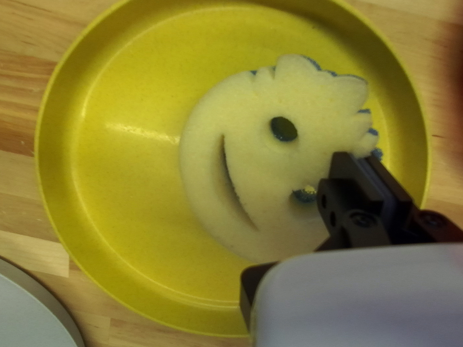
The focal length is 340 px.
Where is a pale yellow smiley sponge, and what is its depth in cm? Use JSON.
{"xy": [254, 154], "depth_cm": 16.8}
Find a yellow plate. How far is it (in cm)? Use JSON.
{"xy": [119, 187], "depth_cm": 24.8}
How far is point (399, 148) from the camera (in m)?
0.213
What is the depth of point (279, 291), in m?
0.073
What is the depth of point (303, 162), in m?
0.161
